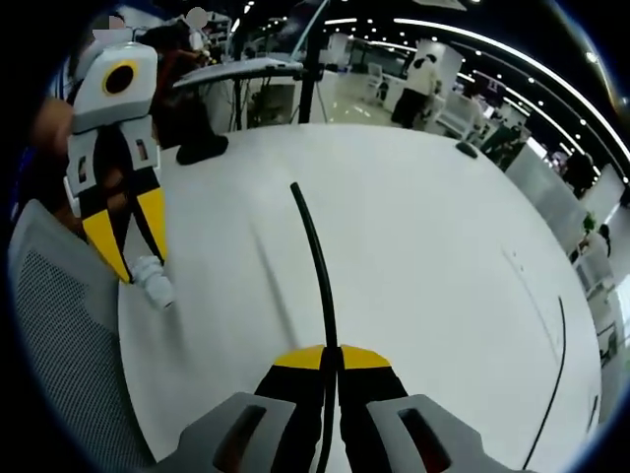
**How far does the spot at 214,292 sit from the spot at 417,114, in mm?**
3761

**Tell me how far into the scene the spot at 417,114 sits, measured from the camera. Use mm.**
2717

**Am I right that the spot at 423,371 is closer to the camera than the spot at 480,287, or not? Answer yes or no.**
Yes.

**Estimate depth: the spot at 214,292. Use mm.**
170

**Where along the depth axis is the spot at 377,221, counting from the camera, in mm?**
260

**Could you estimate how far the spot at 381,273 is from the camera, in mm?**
213

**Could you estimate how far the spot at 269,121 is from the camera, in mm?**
1928

